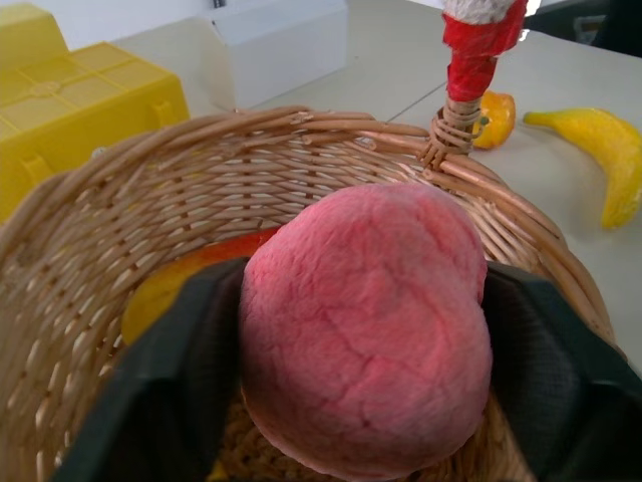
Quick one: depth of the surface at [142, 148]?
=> roughly 17.1 cm
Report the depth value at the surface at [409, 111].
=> roughly 40.5 cm
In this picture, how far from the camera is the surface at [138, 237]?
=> roughly 19.3 cm
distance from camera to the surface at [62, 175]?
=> roughly 15.7 cm
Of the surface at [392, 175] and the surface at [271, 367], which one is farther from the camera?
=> the surface at [392, 175]
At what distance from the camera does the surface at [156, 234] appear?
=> roughly 20.1 cm
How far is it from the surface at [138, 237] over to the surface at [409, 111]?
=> roughly 30.8 cm
